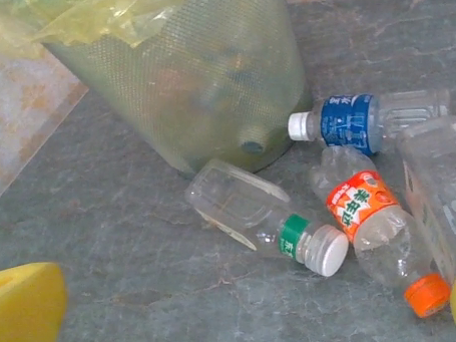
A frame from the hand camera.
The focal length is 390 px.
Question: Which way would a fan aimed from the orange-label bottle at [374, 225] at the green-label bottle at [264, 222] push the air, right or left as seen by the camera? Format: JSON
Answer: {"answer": "left"}

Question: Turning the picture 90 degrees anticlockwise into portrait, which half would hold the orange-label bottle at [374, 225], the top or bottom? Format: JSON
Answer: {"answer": "top"}

